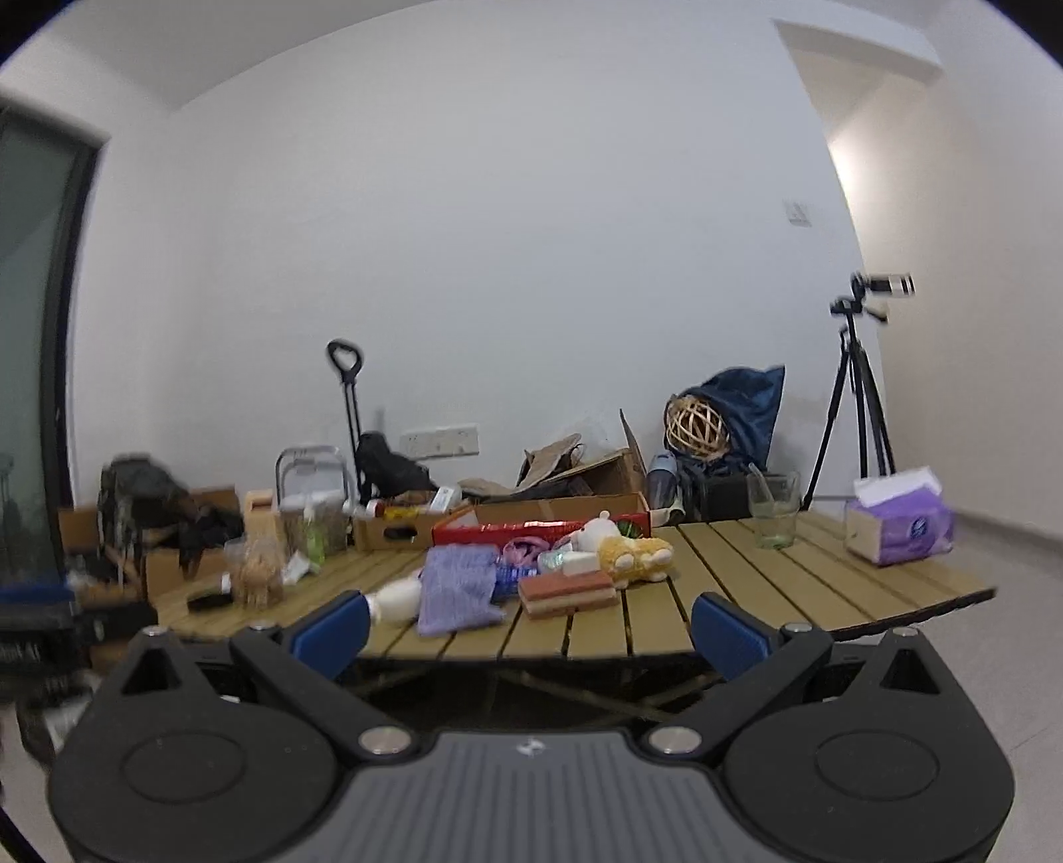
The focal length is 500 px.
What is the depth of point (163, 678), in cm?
6.7
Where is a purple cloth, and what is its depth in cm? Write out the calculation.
Location: (459, 573)
Edges: (421, 593), (494, 585)
Size in the image = sqrt((494 - 421)^2 + (593 - 585)^2) = 73 px
True size: about 8.3 cm
Distance = focal length * true size / size in the image = 500 * 8.3 / 73 = 56.8 cm
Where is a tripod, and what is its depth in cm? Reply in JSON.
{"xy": [854, 366], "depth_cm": 108.6}
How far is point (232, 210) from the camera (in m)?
1.541
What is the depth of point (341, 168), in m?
1.486
